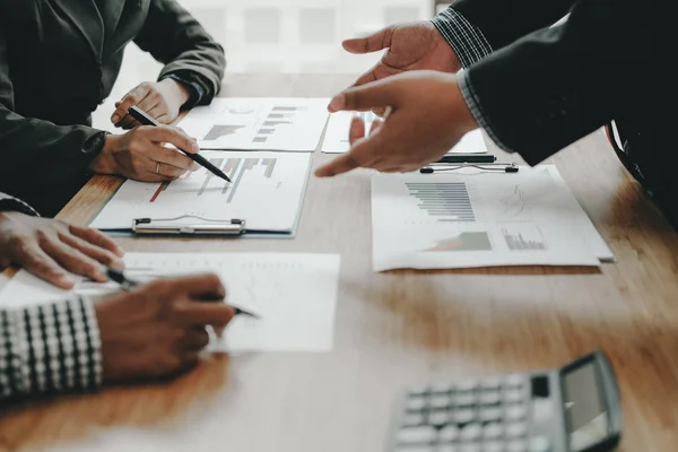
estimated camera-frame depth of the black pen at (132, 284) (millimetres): 947
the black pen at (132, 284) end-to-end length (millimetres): 135
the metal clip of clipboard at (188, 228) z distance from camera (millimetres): 1054
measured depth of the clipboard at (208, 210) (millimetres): 1101
